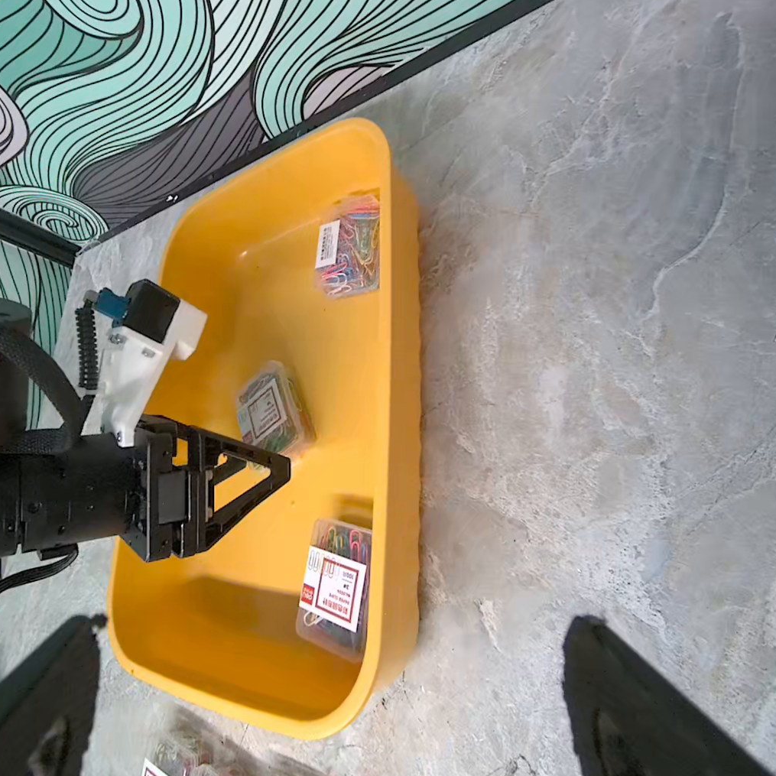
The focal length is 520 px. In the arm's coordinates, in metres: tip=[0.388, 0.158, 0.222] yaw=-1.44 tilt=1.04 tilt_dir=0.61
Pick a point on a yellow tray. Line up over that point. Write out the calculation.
Yellow tray: pixel (204, 638)
Spot straight below the gripper: (597, 620)
Error right in the picture ≈ -0.266 m
Error up in the picture ≈ -0.019 m
Picture right, in the arm's axes = (cos(yaw), sin(yaw)) = (cos(-1.44), sin(-1.44)) = (0.130, -0.991)
Picture up, in the arm's axes = (-sin(yaw), cos(yaw)) = (0.991, 0.130)
Move = error right * picture right + error up * picture up = -0.266 * (0.130, -0.991) + (-0.019) * (0.991, 0.130) = (-0.053, 0.261) m
Goal = tip + move = (0.388, 0.158) + (-0.053, 0.261) = (0.335, 0.419) m
Length of the move = sqrt((-0.053)^2 + 0.261^2) = 0.266 m
Lined up before moving (within 0.02 m)? 0.266 >= 0.02, so no
